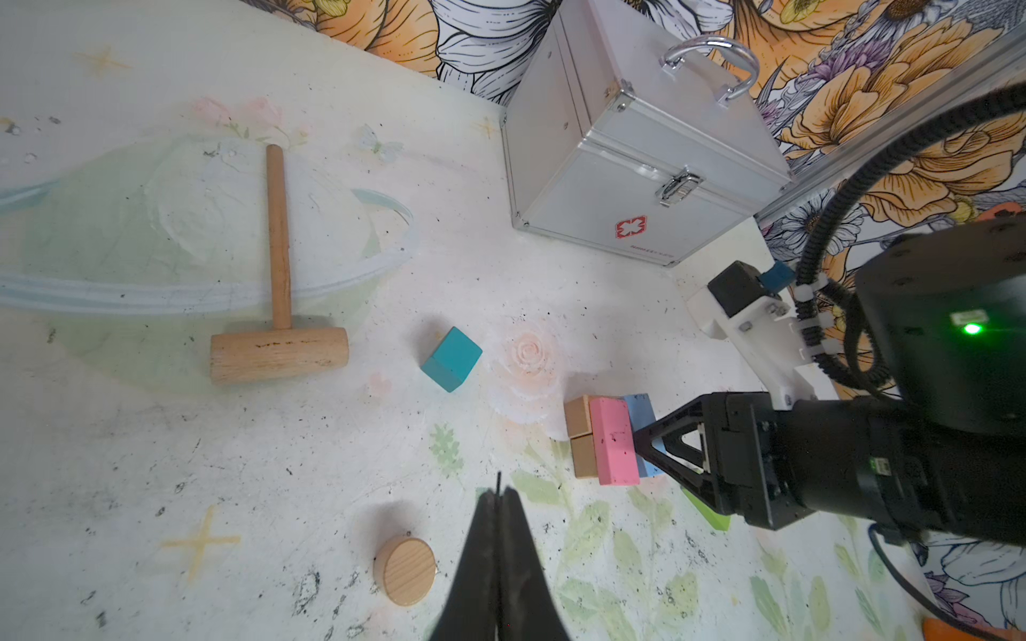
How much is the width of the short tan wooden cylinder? 0.034 meters.
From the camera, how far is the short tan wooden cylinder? 0.200 meters.
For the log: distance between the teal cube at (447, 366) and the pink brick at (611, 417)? 0.137 meters.
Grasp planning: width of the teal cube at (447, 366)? 0.039 meters.
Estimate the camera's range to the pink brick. 0.287 meters.
